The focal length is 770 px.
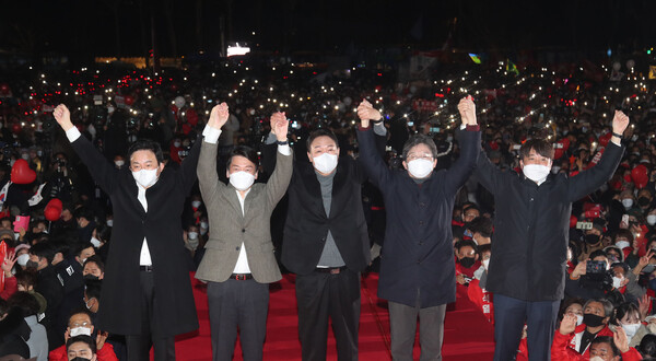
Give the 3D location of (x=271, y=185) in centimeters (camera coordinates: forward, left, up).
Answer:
(508, 37, -3)

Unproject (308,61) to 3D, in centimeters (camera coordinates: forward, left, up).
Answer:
(5300, 132, 818)

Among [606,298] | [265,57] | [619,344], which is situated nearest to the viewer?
[619,344]

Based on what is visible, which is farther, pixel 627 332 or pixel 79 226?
pixel 79 226

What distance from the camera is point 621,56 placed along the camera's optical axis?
98.6 feet

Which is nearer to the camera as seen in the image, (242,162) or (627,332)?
(242,162)

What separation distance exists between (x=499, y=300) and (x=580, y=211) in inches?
287

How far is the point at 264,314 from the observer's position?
5.02 meters

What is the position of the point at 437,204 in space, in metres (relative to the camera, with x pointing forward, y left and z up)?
(5.00, -0.71, -0.15)

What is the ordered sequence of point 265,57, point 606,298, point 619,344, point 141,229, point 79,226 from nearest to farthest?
point 141,229 → point 619,344 → point 606,298 → point 79,226 → point 265,57

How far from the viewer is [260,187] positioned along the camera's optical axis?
5.15m

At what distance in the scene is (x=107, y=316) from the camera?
191 inches

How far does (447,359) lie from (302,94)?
2826 centimetres

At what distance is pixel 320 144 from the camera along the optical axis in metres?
5.07

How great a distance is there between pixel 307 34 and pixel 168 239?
5851 cm

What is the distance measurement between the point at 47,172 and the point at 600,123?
43.6 feet

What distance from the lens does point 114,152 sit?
13172mm

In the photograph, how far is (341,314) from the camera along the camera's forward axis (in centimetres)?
510

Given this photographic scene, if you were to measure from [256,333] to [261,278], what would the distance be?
37 cm

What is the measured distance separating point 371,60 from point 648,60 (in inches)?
1076

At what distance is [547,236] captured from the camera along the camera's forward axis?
4965 mm

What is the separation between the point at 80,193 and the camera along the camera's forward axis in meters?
12.9
